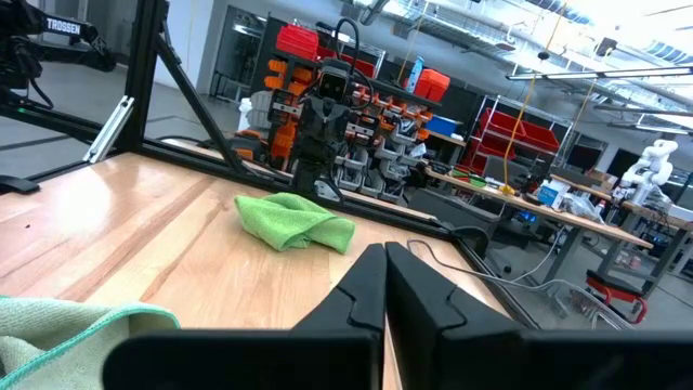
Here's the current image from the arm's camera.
Which one's nearer, the spot at (x=521, y=171) or the spot at (x=40, y=257)?
(A) the spot at (x=40, y=257)
(B) the spot at (x=521, y=171)
(A)
Which one's nearer, the spot at (x=469, y=209) or the spot at (x=249, y=50)?
(A) the spot at (x=469, y=209)
(B) the spot at (x=249, y=50)
(A)
Which one's nearer, the spot at (x=216, y=230) or the spot at (x=484, y=202)?
(A) the spot at (x=216, y=230)
(B) the spot at (x=484, y=202)
(A)
